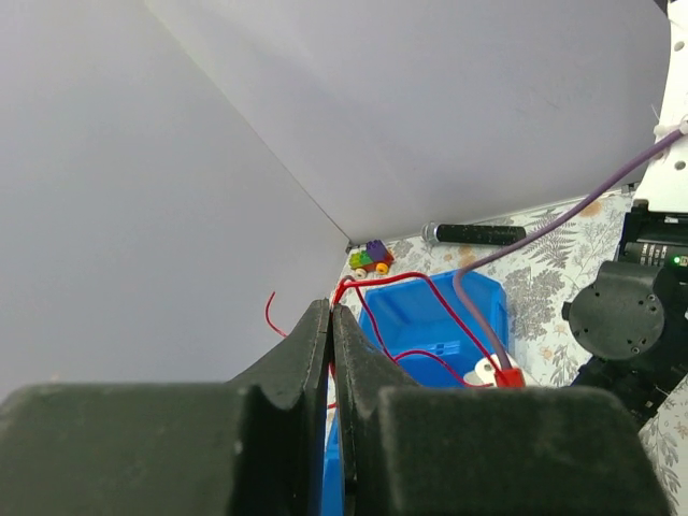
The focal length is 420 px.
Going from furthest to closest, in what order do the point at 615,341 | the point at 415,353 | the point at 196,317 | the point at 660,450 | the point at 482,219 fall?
1. the point at 482,219
2. the point at 196,317
3. the point at 415,353
4. the point at 660,450
5. the point at 615,341

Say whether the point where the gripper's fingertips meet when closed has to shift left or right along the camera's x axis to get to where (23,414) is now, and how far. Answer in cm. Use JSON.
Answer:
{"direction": "left", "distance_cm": 2.3}

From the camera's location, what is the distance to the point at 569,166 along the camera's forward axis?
31.18 inches

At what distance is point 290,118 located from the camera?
928 mm

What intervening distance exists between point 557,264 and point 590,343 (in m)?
0.488

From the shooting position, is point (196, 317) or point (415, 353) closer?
point (415, 353)

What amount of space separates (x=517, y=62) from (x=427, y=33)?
155 millimetres

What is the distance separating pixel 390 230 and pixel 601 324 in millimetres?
828

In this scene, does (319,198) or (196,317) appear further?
(319,198)

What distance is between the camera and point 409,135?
860 mm

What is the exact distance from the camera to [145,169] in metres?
0.786

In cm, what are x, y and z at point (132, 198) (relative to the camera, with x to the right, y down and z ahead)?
(-36.7, -11.5, 75.9)

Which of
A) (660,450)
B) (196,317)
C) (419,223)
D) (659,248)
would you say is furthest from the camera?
(419,223)

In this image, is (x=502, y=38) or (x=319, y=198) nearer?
(x=502, y=38)

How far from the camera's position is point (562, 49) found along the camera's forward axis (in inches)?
25.37

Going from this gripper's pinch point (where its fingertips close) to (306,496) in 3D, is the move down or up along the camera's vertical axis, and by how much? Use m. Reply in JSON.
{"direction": "down", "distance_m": 0.021}

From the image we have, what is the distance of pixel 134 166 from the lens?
0.770 meters

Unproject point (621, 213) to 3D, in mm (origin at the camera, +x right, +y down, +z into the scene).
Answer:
(490, -83, 713)

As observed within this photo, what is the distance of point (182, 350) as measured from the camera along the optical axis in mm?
786

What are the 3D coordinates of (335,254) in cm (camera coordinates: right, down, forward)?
(0.1, -2.1, 114.6)

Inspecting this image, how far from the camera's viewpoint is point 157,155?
80.6cm

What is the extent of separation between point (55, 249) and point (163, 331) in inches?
8.77

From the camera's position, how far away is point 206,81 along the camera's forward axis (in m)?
0.914

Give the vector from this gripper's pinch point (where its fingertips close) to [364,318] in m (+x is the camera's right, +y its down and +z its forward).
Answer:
(0.055, 0.086, 0.624)

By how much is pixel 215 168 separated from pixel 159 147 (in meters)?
0.123

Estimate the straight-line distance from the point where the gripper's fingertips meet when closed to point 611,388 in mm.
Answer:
292

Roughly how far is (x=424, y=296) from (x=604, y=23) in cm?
49.3
